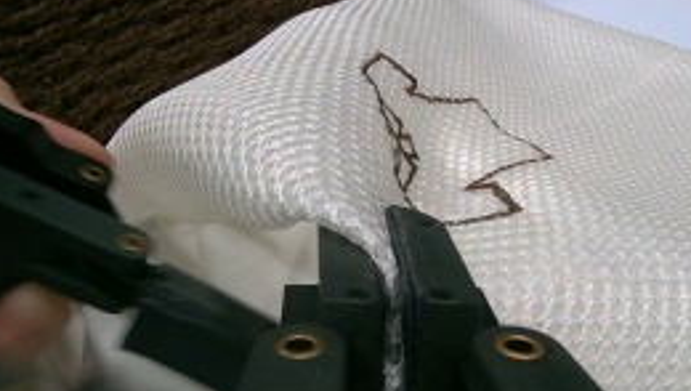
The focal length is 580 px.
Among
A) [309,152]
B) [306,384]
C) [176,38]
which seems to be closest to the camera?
[306,384]

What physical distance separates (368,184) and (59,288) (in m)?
0.061

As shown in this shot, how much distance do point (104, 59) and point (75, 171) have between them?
13.2cm

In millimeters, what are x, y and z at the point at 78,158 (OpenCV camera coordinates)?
(-61, -8, 130)

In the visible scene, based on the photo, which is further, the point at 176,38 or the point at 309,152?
the point at 176,38

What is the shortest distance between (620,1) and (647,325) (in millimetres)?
297

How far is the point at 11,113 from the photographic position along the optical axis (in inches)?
5.15

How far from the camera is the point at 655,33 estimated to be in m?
0.328

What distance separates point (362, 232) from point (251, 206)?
31mm

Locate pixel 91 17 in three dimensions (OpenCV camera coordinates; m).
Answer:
(-0.103, -0.072, 0.234)

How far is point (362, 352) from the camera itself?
3.08 inches

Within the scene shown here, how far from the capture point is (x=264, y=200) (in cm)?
11.1

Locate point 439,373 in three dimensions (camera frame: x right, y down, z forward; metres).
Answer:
(0.012, 0.024, 0.076)

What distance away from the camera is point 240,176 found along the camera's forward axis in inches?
4.52

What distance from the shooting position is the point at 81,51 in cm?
23.7

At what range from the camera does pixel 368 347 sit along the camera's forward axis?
78 mm

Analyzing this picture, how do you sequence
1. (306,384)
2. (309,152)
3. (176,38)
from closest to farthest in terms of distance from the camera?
(306,384), (309,152), (176,38)

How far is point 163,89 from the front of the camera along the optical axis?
10.62 inches

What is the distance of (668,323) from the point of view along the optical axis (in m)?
0.121

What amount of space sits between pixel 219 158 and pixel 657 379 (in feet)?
0.333

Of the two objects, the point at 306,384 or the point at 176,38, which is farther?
the point at 176,38

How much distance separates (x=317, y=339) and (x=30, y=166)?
0.312 feet
